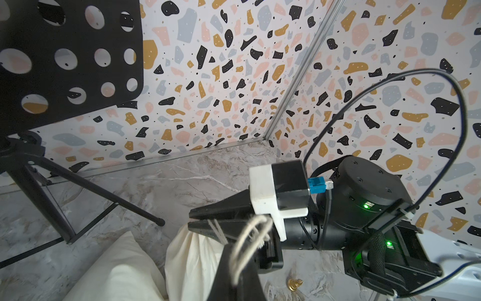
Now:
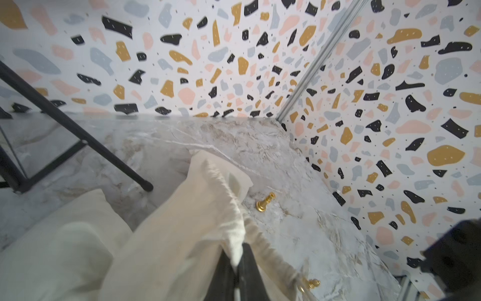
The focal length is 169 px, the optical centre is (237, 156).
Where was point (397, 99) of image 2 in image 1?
[357, 118]
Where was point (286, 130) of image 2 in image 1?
[273, 146]
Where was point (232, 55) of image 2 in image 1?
[217, 100]
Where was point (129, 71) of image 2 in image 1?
[136, 130]
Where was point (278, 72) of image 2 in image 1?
[258, 103]
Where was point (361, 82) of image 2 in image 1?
[328, 104]
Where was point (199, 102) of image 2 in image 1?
[194, 138]
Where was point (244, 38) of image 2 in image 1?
[225, 87]
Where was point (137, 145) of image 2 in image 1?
[148, 188]
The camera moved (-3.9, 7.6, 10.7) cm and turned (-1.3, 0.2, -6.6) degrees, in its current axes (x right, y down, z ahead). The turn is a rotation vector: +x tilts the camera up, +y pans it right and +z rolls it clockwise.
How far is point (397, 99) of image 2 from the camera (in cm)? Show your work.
In image 1: (357, 118)
Lens distortion: small
Without the rotation = (357, 118) rotated by (1.3, -0.2, 6.6) degrees = (360, 128)
Shift in x = 360 - 397 = -37 px
Pixels from centre = 360 - 237 = 123 px
Depth = (focal length * move right - pixels from centre * move ahead) / shift = (169 * (-3.9) - 123 * 10.7) / (-37) = (-659.1 - 1316.1) / (-37) = -1975.2 / (-37) = 53.4 cm
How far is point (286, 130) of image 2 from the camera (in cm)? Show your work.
In image 1: (273, 146)
Lens distortion: small
Without the rotation = (273, 146) rotated by (1.3, -0.2, 6.6) degrees = (274, 146)
Shift in y = 146 - 130 = 16 px
Pixels from centre = 146 - 156 = -10 px
Depth = (focal length * move down - pixels from centre * move ahead) / shift = (169 * 7.6 - (-10) * 10.7) / 16 = (1284.4 - (-107)) / 16 = 1391.4 / 16 = 87.0 cm
